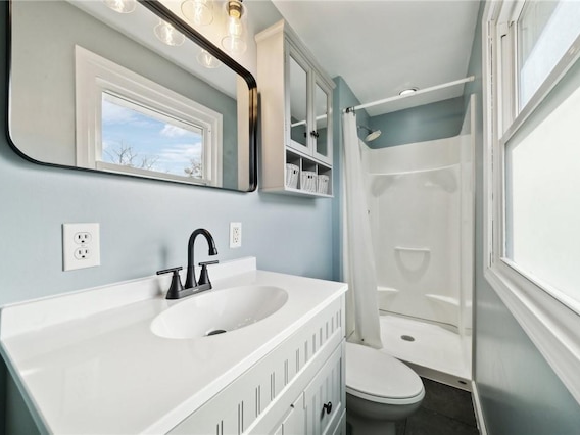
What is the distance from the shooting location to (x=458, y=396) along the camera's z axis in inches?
56.9

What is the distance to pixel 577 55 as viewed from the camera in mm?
465

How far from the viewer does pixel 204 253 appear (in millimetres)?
915

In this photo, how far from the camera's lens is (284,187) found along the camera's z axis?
112cm

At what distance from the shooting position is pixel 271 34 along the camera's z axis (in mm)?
1153

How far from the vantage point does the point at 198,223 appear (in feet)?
2.93

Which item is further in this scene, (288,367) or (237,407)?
(288,367)

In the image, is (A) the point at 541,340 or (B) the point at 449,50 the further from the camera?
(B) the point at 449,50

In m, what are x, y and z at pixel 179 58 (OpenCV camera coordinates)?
(-0.40, -0.57, 0.83)

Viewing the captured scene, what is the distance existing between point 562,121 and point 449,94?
2047 millimetres

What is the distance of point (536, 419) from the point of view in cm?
58

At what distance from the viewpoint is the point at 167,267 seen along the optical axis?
0.79 meters

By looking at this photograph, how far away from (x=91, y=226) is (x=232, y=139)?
0.62 m

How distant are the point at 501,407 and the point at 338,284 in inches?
31.0

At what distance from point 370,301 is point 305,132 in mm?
1282

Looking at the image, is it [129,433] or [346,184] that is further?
[346,184]

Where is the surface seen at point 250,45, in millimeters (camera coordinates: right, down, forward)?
(-196, -855, 1158)

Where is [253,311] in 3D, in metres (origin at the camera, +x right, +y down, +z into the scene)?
(-0.13, 0.34, 0.84)

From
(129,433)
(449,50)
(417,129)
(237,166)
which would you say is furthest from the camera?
(417,129)

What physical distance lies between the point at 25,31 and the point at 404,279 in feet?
9.13

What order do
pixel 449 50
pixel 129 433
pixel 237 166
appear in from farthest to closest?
pixel 449 50 > pixel 237 166 > pixel 129 433

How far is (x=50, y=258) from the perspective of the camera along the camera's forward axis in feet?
1.83

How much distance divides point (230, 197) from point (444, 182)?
2.08m
